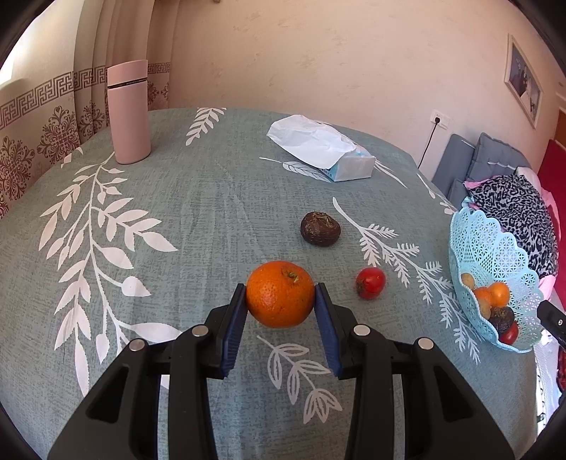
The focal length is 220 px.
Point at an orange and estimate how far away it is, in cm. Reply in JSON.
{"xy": [279, 289], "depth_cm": 10.4}
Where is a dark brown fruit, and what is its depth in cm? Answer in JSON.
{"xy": [319, 229], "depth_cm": 20.1}
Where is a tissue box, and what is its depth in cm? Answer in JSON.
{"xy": [356, 163], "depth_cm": 30.3}
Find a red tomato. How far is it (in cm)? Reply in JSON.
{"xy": [370, 281], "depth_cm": 16.2}
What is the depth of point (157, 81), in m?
0.671
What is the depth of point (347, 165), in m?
0.295
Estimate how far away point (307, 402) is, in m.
0.107
